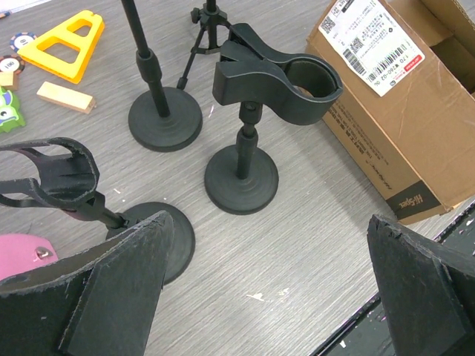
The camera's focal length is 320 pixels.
### Side offset from my fingertips to the small black tripod stand at x=211, y=18? A rough figure will do. Spell it out.
left ten centimetres

### Measure how far the cardboard box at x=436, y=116 is from the gripper's fingertips. A rough figure will do. Spell it out.
twenty-nine centimetres

### From the camera, how far is the small black tripod stand at x=211, y=18? A rough figure will do. Spell it out.
forty-eight centimetres

